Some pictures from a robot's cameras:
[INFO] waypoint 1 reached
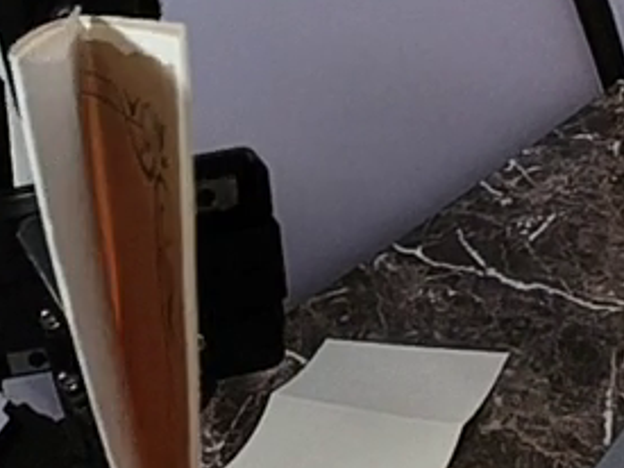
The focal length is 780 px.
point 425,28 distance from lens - 31.6 in
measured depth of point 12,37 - 6.9 in
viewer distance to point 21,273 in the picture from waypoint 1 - 8.3 in
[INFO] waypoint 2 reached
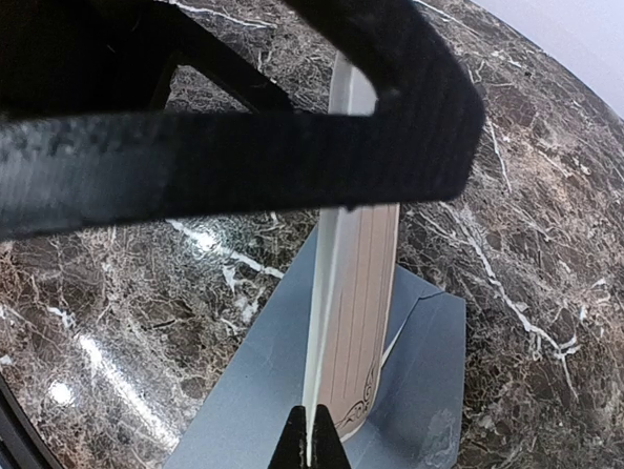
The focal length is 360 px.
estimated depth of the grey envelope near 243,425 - 8.3 in
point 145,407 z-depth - 8.3 in
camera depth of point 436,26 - 15.0 in
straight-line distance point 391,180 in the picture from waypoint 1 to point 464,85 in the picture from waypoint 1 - 5.3 in
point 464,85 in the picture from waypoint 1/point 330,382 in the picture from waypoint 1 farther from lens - point 464,85 in the picture from waypoint 1
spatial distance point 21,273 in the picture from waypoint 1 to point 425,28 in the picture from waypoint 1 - 26.3 in
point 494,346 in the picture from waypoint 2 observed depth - 9.5 in
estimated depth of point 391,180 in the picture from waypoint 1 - 33.0 in
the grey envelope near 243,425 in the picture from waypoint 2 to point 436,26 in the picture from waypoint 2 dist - 18.3 in
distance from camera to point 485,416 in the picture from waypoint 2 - 8.8 in
